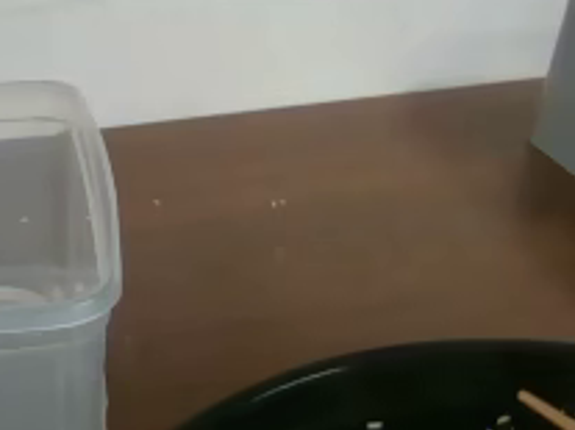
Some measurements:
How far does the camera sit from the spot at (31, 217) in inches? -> approx. 17 inches
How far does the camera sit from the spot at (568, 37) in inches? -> approx. 24 inches
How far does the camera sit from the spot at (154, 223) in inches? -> approx. 20 inches
